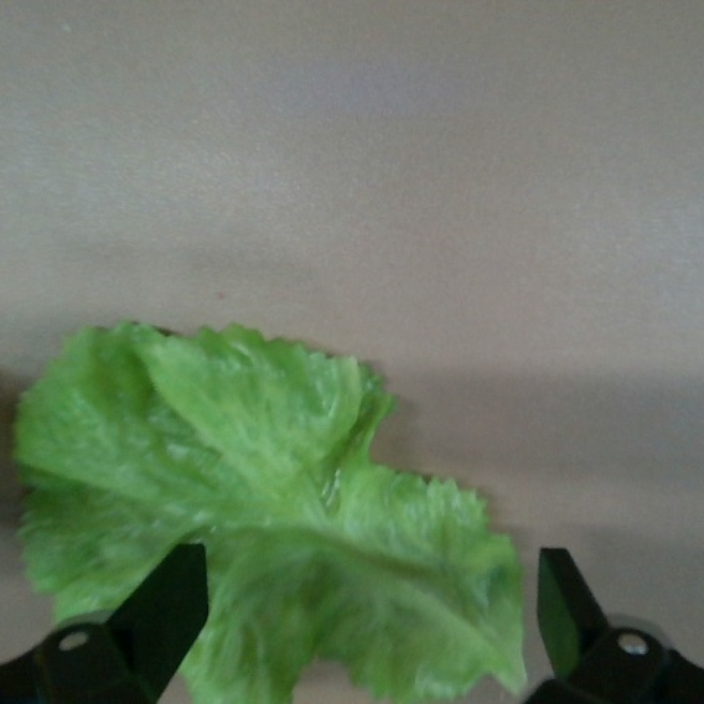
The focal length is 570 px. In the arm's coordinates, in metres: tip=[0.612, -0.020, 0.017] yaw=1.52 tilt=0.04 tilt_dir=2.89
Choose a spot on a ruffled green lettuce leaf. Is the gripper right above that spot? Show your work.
Ruffled green lettuce leaf: at (264, 505)
Going straight down, the gripper lands at: (377, 555)
Error right in the picture ≈ -0.033 m
Error up in the picture ≈ 0.016 m
Picture right, in the arm's axes = (cos(yaw), sin(yaw)) = (cos(1.52), sin(1.52)) = (0.051, 0.999)
Picture up, in the arm's axes = (-sin(yaw), cos(yaw)) = (-0.999, 0.051)
Move = error right × picture right + error up × picture up = -0.033 × (0.051, 0.999) + 0.016 × (-0.999, 0.051) = (-0.018, -0.032) m
Goal = tip + move = (0.612, -0.020) + (-0.018, -0.032) = (0.594, -0.052) m
Distance to move = √((-0.018)² + (-0.032)²) = 0.037 m
Lined up (within 0.02 m)? 0.037 ≥ 0.02, so no
